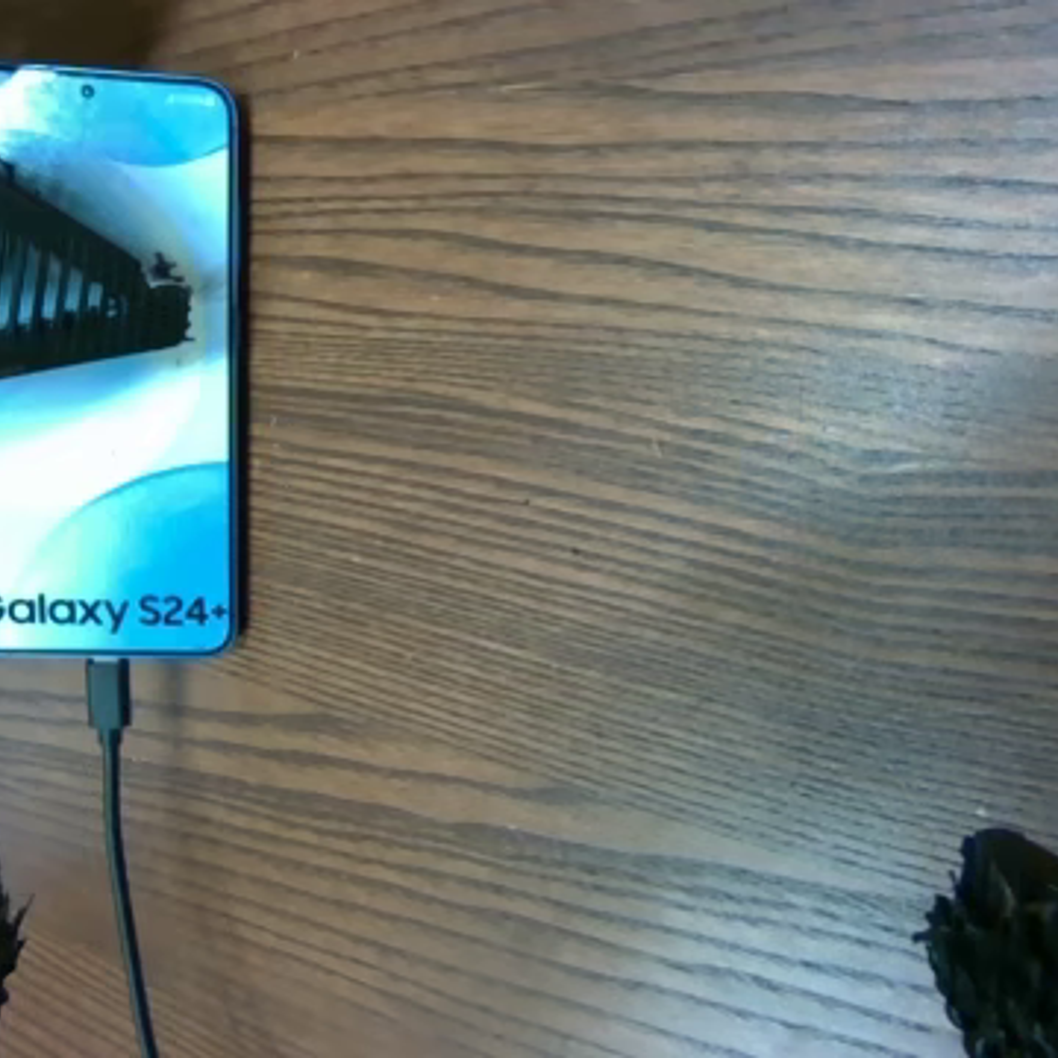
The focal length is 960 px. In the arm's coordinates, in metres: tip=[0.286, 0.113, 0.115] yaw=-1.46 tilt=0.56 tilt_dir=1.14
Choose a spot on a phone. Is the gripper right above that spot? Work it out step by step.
Phone: at (98, 442)
Where the gripper would land: (776, 610)
Error right in the picture ≈ -0.180 m
Error up in the picture ≈ 0.031 m
Picture right, in the arm's axes = (cos(yaw), sin(yaw)) = (cos(-1.46), sin(-1.46)) = (0.111, -0.994)
Picture up, in the arm's axes = (-sin(yaw), cos(yaw)) = (0.994, 0.111)
Move = error right * picture right + error up * picture up = -0.180 * (0.111, -0.994) + 0.031 * (0.994, 0.111) = (0.011, 0.182) m
Goal = tip + move = (0.286, 0.113) + (0.011, 0.182) = (0.297, 0.295) m
Distance to move = sqrt(0.011^2 + 0.182^2) = 0.182 m
Lined up (within 0.02 m)? 0.182 >= 0.02, so no
